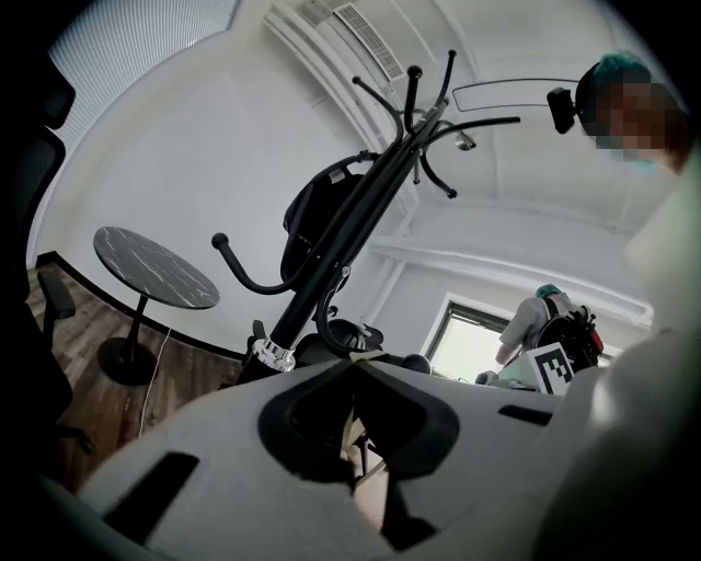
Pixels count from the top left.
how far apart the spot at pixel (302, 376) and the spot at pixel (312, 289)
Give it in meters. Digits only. 0.11
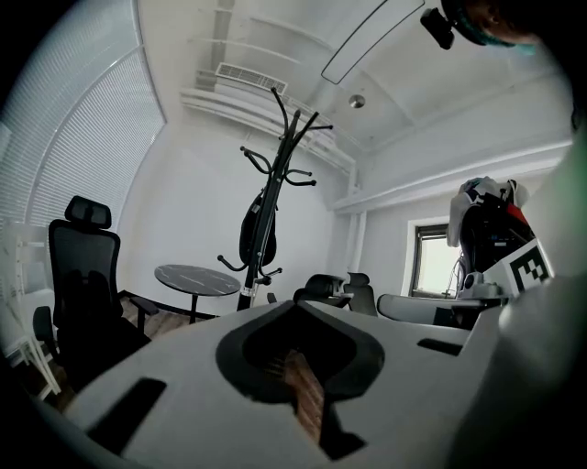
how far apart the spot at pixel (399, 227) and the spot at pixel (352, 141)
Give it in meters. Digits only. 1.62
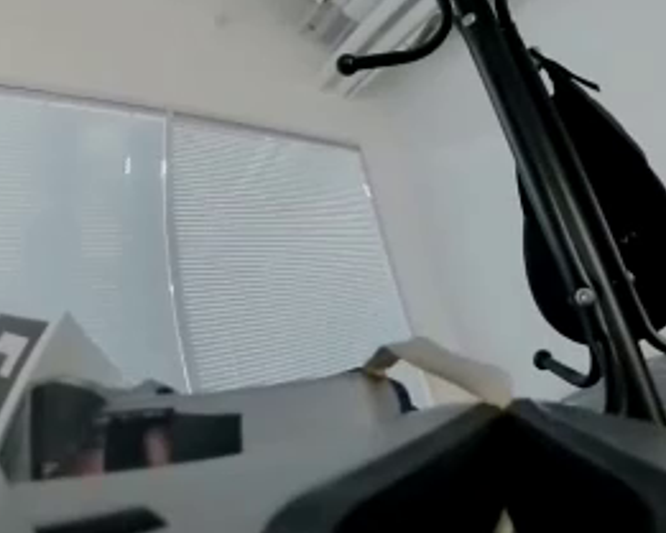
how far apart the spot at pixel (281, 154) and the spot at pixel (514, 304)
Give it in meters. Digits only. 1.42
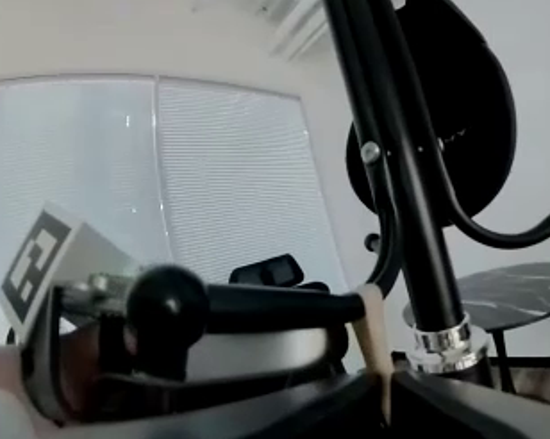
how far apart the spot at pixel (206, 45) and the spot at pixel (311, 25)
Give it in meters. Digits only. 0.78
